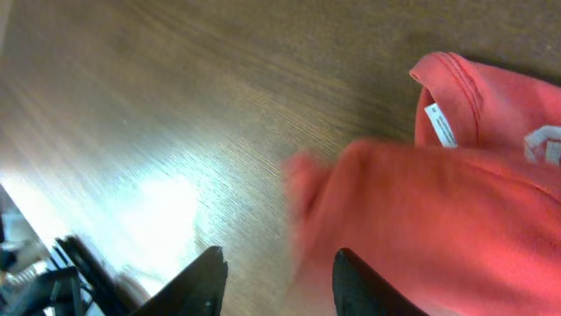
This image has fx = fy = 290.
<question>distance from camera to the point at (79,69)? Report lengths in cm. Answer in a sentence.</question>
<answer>Measured from the camera, the point at (79,69) is 41.0 cm away.</answer>
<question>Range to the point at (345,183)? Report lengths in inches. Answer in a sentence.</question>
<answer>The camera sees the point at (345,183) at a depth of 8.9 in.</answer>
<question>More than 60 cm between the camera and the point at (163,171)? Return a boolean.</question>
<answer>False</answer>
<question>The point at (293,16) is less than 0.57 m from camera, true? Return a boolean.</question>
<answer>True</answer>
